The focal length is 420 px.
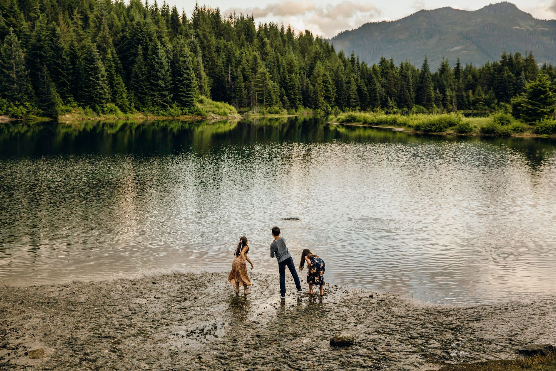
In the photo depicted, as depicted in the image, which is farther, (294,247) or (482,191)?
(482,191)

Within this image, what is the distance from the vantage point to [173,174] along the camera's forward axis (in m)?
35.5

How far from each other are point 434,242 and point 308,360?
1181 centimetres

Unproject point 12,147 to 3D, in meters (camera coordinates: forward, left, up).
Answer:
(49.44, 31.37, 4.44)

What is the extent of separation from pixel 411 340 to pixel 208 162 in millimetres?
35010

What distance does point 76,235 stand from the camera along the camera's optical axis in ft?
62.2

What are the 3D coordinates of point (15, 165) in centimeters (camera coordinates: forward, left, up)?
(3734, 2350, 176)

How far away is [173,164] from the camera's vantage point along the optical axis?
134 ft

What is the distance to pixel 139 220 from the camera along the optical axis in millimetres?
21641

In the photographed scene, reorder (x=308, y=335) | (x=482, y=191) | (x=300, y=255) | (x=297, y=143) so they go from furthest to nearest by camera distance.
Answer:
1. (x=297, y=143)
2. (x=482, y=191)
3. (x=300, y=255)
4. (x=308, y=335)

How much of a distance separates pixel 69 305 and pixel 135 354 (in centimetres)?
374

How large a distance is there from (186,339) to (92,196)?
19580 mm

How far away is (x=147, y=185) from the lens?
30.8m

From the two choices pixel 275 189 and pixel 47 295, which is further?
pixel 275 189

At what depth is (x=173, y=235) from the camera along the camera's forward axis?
762 inches

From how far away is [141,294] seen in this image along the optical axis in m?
12.6

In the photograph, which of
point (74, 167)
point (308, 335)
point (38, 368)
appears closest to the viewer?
point (38, 368)

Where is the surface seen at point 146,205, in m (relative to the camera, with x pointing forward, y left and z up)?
(24.78, 7.78, -1.19)

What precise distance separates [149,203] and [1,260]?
1022 cm

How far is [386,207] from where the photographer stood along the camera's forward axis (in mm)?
25203

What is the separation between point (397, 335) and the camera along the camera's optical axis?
1011cm

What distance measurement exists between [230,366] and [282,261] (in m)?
4.58
